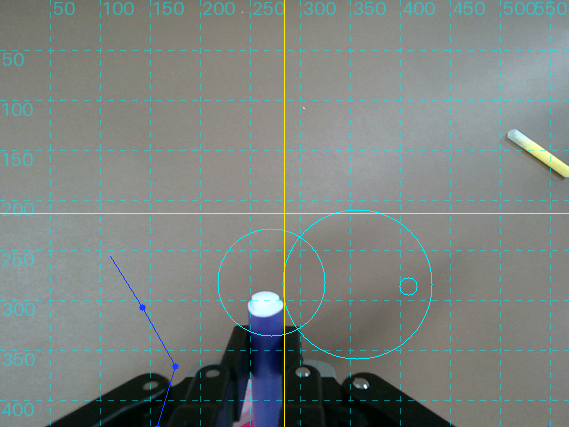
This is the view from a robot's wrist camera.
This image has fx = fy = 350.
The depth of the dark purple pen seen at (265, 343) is 5.8in.
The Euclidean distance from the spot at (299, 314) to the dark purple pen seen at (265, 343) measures 6.8in.
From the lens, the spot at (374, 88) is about 17.4in away.
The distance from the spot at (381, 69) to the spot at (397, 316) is 12.5in.
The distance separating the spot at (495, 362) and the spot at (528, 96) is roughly 18.1in.
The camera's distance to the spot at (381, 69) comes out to 18.0in.
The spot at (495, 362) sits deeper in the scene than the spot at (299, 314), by 2.9in.
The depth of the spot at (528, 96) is 23.2in.
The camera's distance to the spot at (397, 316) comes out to 14.0in.
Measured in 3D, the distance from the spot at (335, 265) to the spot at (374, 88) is 9.6in.
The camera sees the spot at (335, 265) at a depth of 13.6in.
